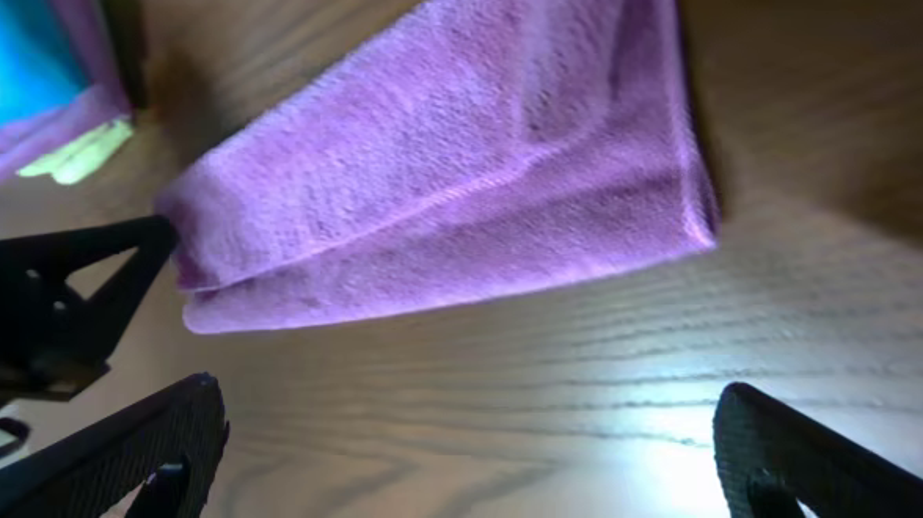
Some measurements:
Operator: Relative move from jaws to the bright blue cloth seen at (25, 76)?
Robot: Left 27.7 centimetres; up 3.0 centimetres; forward 25.4 centimetres
